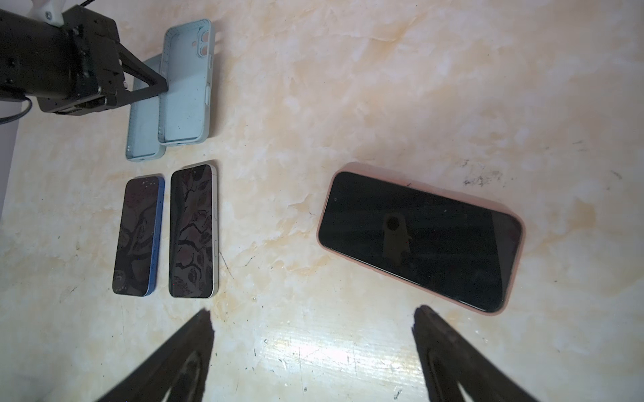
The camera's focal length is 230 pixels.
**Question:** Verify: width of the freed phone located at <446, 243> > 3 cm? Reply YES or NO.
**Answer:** YES.

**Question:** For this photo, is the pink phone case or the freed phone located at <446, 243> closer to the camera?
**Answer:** freed phone

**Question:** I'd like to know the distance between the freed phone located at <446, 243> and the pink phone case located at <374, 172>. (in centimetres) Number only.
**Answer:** 8.1

